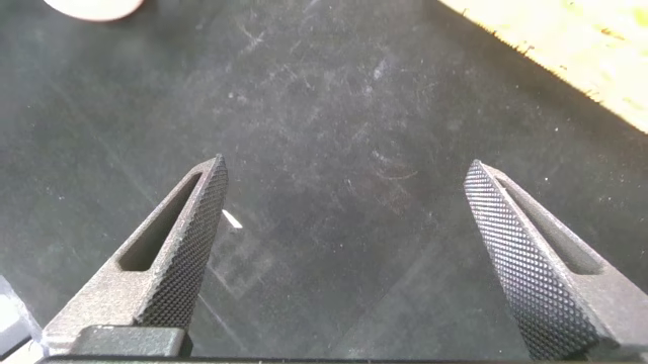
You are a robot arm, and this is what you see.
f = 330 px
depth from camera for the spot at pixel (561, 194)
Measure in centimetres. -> 24.8
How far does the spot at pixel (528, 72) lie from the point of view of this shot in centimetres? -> 26.8
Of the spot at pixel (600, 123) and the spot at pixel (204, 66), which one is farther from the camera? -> spot at pixel (204, 66)
